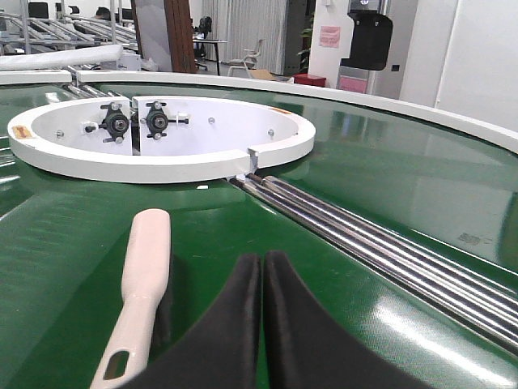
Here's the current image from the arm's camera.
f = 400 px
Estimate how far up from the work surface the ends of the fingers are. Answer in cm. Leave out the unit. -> 18.1
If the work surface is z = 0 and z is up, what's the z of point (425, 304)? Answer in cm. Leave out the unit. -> 0.0
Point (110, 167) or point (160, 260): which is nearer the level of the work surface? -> point (110, 167)
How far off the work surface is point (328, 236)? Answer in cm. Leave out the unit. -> 0.0
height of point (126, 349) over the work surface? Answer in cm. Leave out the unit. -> 7.9
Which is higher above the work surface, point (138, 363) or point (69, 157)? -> point (138, 363)
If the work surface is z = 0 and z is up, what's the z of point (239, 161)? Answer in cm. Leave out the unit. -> 3.2
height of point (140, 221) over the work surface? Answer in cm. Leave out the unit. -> 5.4
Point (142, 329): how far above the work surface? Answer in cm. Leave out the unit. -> 7.1
